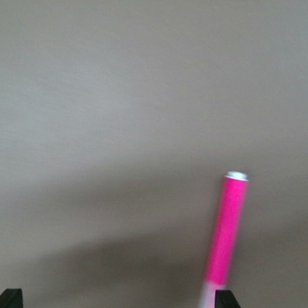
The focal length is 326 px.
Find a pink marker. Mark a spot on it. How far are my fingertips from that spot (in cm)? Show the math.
Where the fingertips would meet: at (119, 297), depth ~ 16.4 cm
Pink marker: at (230, 237), depth ~ 28.4 cm
Forward = object depth - fingertip depth = 28.4 - 16.4 = 12.0 cm
Right of the fingertips ~ 8.9 cm
Down from the fingertips ~ -0.6 cm
Straight-line distance = sqrt(forward**2 + right**2 + down**2) = sqrt(12.0**2 + 8.9**2 + (-0.6)**2) = 15.0 cm
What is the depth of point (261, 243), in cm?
29.2
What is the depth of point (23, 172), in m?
0.259
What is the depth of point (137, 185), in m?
0.272
